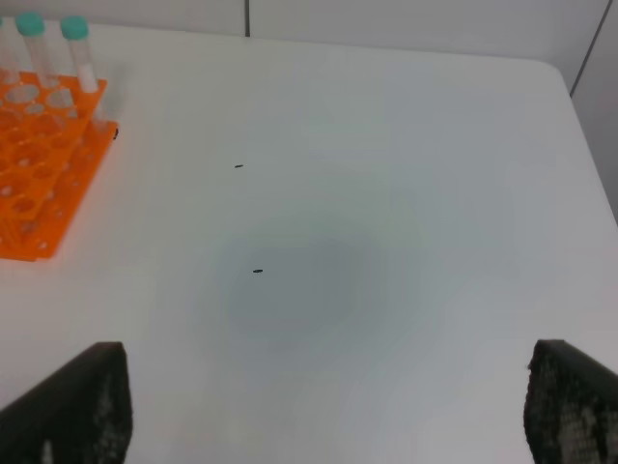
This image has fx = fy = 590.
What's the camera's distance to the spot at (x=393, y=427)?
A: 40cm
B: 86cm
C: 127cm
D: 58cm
A: 40cm
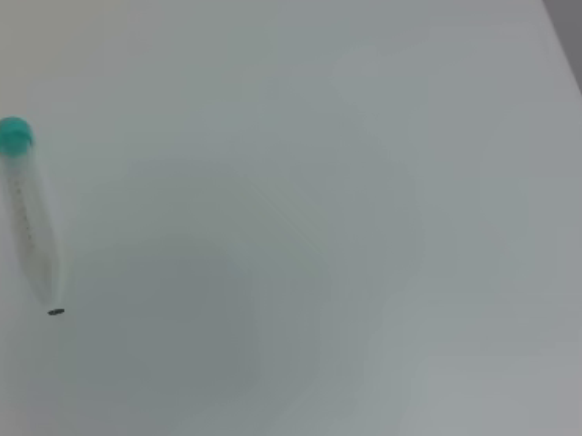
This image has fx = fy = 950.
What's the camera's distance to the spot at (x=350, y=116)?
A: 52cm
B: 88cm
A: 52cm
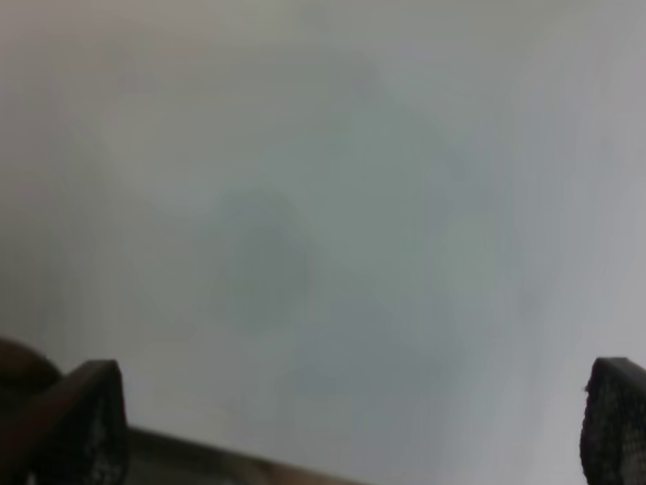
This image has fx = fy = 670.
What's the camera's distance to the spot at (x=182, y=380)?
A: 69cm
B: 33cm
B: 33cm
